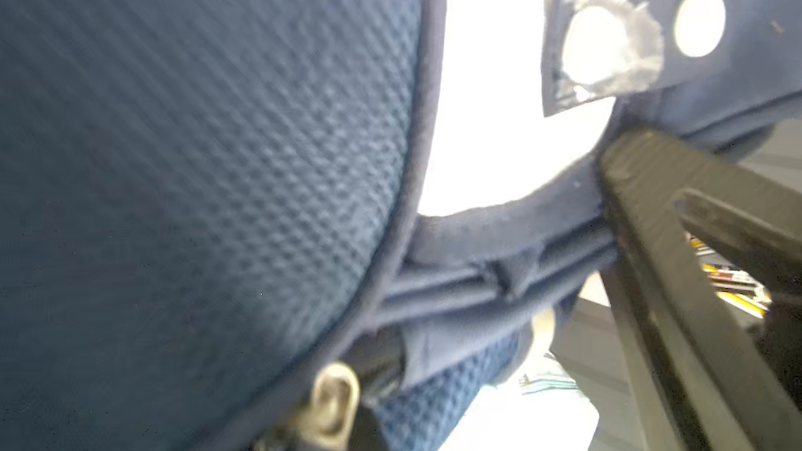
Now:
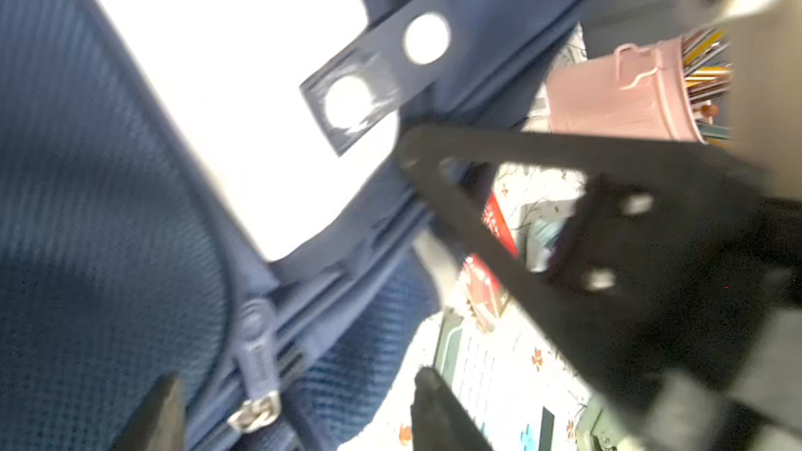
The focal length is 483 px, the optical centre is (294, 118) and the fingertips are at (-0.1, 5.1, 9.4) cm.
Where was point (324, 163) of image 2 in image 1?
[529, 115]
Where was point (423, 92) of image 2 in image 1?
[663, 91]
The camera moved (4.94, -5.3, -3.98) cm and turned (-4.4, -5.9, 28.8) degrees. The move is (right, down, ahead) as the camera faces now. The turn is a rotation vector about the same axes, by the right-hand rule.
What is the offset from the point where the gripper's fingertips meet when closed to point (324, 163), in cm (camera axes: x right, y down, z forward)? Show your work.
In image 1: (529, 115)
Lens distortion: small
With the camera's turn undone = (529, 115) rotated by (4.4, 5.9, -28.8) degrees = (553, -56)
Shift in x = 553 - 324 = 229 px
Pixels from centre = 553 - 294 = 259 px
Depth = (focal length × move right - pixels from centre × move ahead) / shift = (483 × 4.94 - 259 × (-3.98)) / 229 = (2386.02 - (-1030.82)) / 229 = 3416.84 / 229 = 14.9 cm
Right of the camera = (x - centre x) × depth / focal length = (324 - 294) × 14.9 / 483 = 0.9 cm
Down from the camera = (y - centre y) × depth / focal length = (163 - 118) × 14.9 / 483 = 1.4 cm
Offset = (right, down, depth) - fingertips = (0.9, 1.4, 14.9) - (-0.1, 5.1, 9.4) = (1.0, -3.7, 5.5) cm
Is that point where the fingertips would close? no
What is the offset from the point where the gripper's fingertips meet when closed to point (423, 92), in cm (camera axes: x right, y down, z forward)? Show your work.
In image 1: (663, 91)
Lens distortion: small
With the camera's turn undone = (663, 91) rotated by (4.4, 5.9, -28.8) degrees = (680, -157)
Shift in x = 680 - 423 = 257 px
Pixels from centre = 680 - 294 = 386 px
Depth = (focal length × move right - pixels from centre × move ahead) / shift = (483 × 4.94 - 386 × (-3.98)) / 257 = (2386.02 - (-1536.28)) / 257 = 3922.3 / 257 = 15.3 cm
Right of the camera = (x - centre x) × depth / focal length = (423 - 294) × 15.3 / 483 = 4.1 cm
Down from the camera = (y - centre y) × depth / focal length = (92 - 118) × 15.3 / 483 = -0.8 cm
Offset = (right, down, depth) - fingertips = (4.1, -0.8, 15.3) - (-0.1, 5.1, 9.4) = (4.2, -5.9, 5.9) cm
Is that point where the fingertips would close? no
